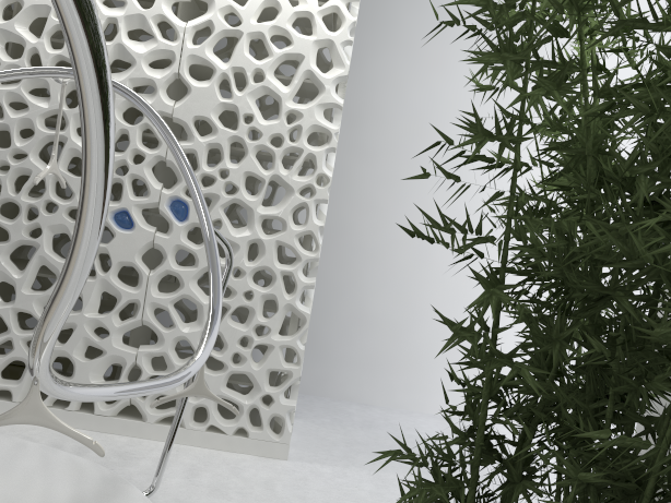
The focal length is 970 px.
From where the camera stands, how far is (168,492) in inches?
193

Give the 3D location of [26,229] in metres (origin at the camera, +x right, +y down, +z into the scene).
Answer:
(-1.86, -0.13, 5.85)

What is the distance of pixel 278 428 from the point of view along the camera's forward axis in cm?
608

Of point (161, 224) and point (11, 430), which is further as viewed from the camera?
point (161, 224)

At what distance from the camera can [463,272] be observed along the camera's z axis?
8.14 m

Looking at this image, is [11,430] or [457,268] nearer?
[11,430]

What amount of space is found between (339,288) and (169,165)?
2631 mm

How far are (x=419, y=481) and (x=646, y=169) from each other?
1.15 m

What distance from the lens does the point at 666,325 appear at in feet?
7.42

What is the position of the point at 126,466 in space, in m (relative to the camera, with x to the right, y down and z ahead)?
(-1.14, 1.17, 5.24)

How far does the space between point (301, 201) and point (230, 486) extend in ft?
5.69

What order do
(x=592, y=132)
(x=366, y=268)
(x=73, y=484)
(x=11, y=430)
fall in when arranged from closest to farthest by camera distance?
(x=592, y=132) < (x=73, y=484) < (x=11, y=430) < (x=366, y=268)

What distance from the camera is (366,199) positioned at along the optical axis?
8.11 metres

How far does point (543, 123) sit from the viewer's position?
368 cm

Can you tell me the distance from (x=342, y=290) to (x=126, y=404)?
8.77ft

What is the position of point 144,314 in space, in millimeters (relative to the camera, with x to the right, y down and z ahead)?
(-1152, 384, 5855)

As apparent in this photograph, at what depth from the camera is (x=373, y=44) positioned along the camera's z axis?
8071 millimetres

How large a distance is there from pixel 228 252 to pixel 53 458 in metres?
1.31

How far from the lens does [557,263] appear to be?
3.11m

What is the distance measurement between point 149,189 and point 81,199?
3.99 metres

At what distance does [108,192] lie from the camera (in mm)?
1898

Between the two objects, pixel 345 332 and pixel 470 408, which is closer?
pixel 470 408

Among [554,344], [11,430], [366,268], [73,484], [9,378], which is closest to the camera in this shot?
[554,344]
